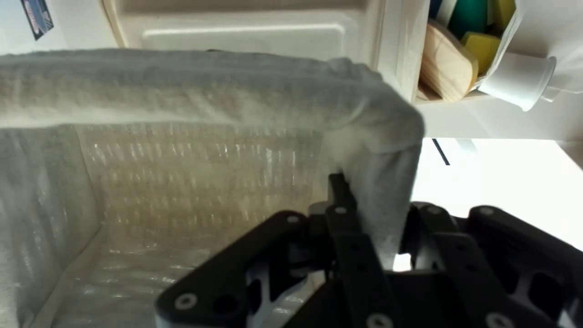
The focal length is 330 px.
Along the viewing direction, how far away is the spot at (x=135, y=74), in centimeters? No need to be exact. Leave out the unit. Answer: 11
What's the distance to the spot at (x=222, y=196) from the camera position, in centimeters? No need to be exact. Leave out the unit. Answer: 21
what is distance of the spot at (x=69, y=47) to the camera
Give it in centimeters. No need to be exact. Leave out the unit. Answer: 35
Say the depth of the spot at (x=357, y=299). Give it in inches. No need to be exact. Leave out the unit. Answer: 3
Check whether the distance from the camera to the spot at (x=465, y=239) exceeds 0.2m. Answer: no
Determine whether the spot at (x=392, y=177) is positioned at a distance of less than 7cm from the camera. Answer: no
